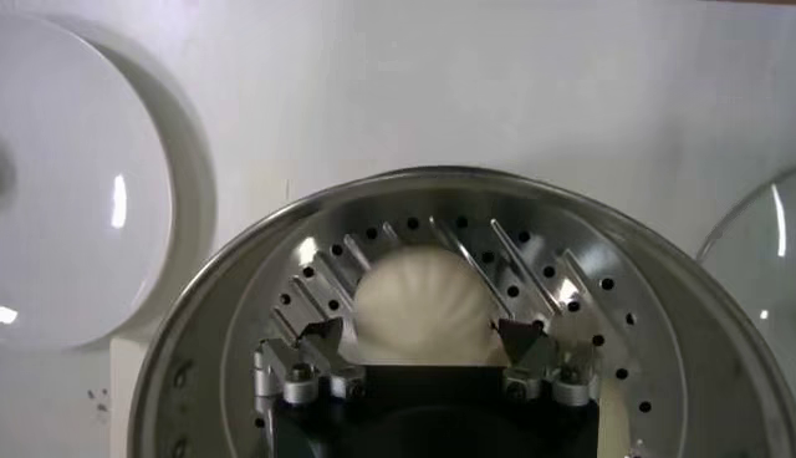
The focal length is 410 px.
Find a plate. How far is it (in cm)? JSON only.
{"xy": [83, 166], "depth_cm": 40.0}
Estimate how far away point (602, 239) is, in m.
0.219
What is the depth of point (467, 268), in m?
0.232
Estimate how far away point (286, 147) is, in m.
0.380
